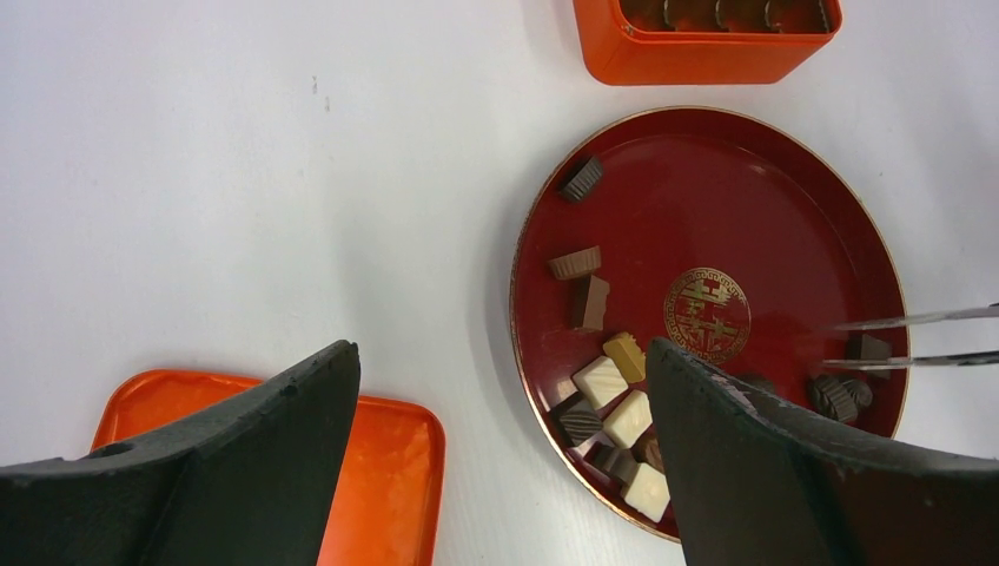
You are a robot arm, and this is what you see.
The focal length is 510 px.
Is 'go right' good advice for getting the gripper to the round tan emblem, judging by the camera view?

yes

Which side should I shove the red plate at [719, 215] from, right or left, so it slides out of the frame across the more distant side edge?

right

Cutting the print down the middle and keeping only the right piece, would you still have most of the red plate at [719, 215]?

yes

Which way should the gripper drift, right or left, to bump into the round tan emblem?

right

